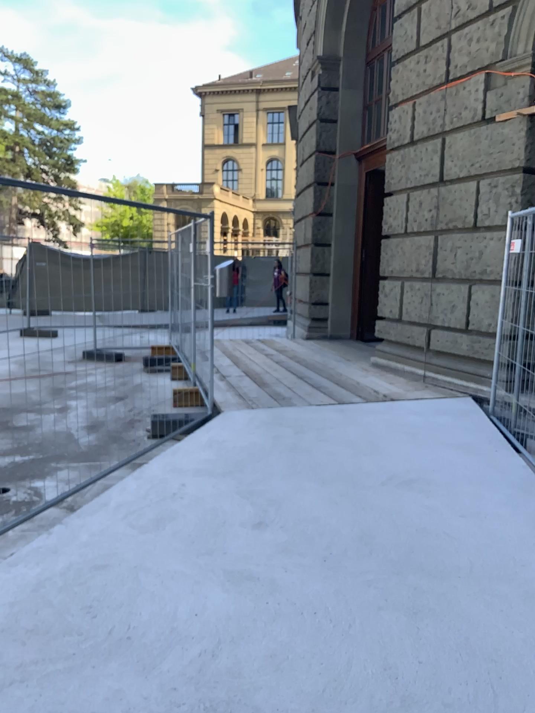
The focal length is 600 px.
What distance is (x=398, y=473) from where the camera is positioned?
393 cm

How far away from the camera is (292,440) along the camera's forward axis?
463 centimetres

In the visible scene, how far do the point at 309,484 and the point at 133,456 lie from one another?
166 cm

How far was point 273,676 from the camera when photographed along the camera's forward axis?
84.5 inches

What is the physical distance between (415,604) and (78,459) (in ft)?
10.0

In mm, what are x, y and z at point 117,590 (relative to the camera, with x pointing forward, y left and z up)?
(2652, 661, -1070)

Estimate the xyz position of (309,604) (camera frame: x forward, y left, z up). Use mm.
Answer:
(2549, -182, -1088)

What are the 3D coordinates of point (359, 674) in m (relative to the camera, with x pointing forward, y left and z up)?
(2.15, -0.33, -1.17)

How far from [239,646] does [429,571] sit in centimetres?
100

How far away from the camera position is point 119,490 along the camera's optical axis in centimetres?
371

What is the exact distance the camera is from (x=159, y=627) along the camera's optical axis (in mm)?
2408

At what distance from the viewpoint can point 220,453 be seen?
4.33 meters

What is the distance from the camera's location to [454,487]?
3713mm

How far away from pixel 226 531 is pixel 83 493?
51.4 inches

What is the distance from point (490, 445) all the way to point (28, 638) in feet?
11.1

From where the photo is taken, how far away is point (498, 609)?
98.2 inches

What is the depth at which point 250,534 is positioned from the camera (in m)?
3.15
